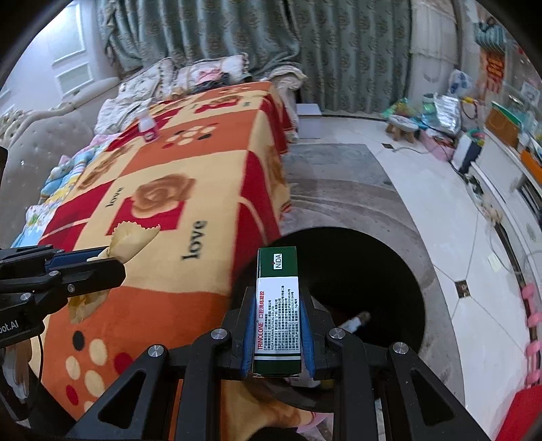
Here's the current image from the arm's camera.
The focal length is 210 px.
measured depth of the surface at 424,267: 67.8 cm
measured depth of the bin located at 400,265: 20.6 cm
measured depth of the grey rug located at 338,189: 97.9 cm
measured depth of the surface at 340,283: 30.3 cm
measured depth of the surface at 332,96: 161.6 cm
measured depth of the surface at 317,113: 121.6 cm
